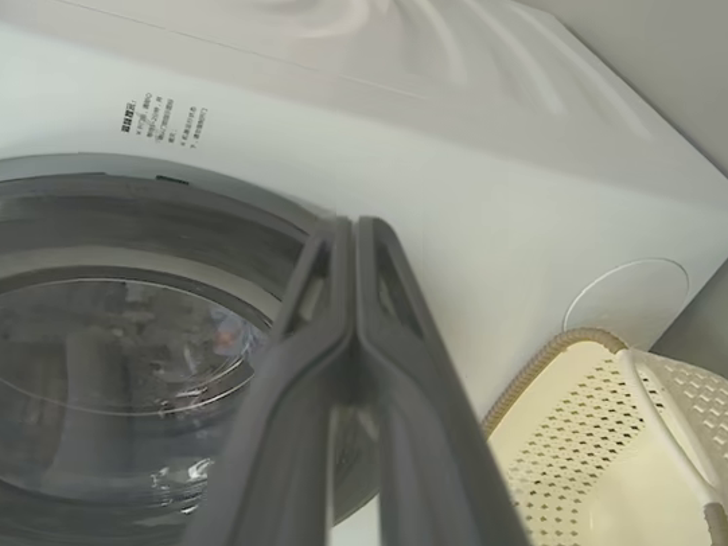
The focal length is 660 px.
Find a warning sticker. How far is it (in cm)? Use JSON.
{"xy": [159, 119], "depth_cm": 40.5}
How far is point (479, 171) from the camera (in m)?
0.455
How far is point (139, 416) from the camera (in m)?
0.657
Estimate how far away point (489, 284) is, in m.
0.517
